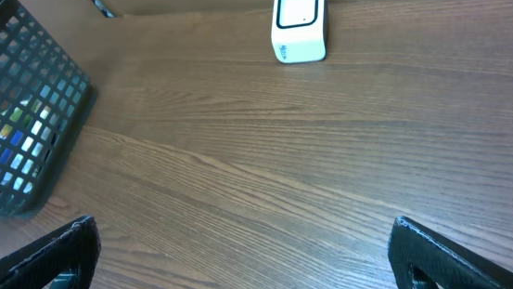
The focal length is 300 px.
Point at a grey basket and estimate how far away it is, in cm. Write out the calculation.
Location: (19, 85)
Edge pixels: (19, 3), (19, 215)
Apparent size = 215 - 3 = 212 px
Physical size: about 40.5 cm
Depth = focal length * physical size / apparent size = 300 * 40.5 / 212 = 57.3 cm
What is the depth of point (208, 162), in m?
0.502
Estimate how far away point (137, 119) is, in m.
0.639
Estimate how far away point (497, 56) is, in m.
0.409
